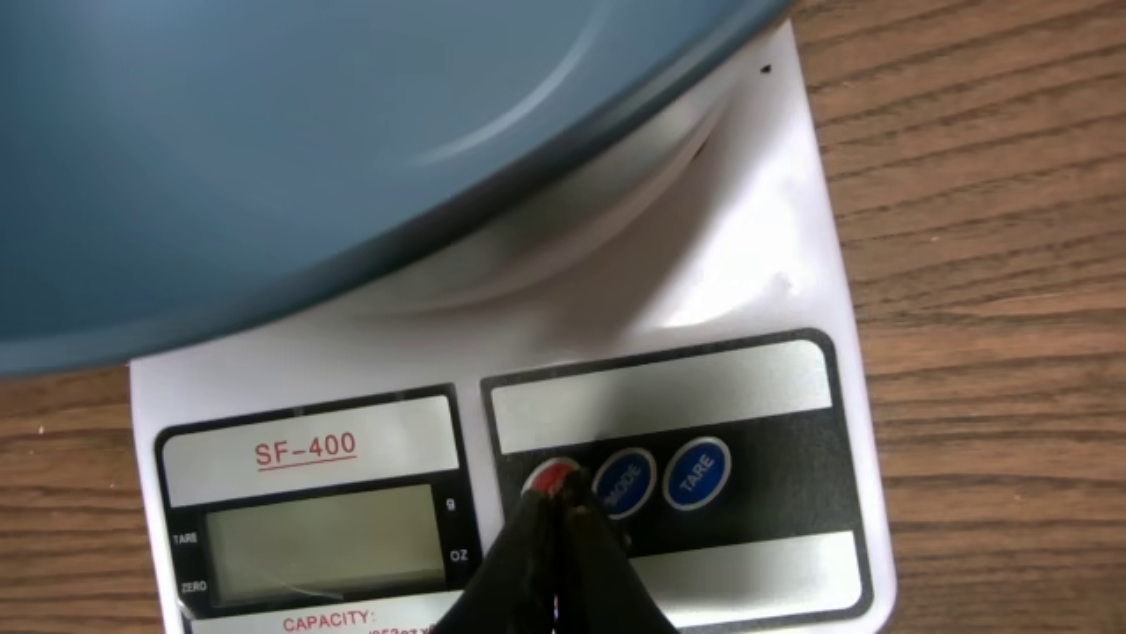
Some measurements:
(1) Looking at the picture, what's the actual width of the display (inches)? Leave out the unit.
Solution: 0.8
(2) Estimate how far from the lens the display is. (in inches) Leave out the unit.
Solution: 4.7
